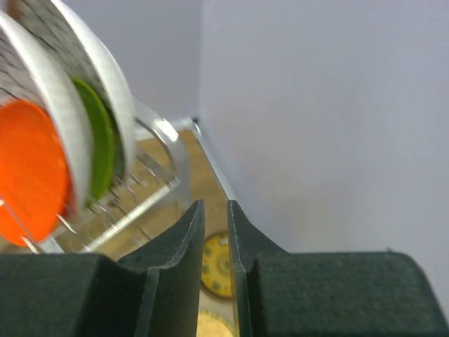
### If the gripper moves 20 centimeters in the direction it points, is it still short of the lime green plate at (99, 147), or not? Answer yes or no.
no

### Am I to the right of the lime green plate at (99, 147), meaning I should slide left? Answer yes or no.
yes

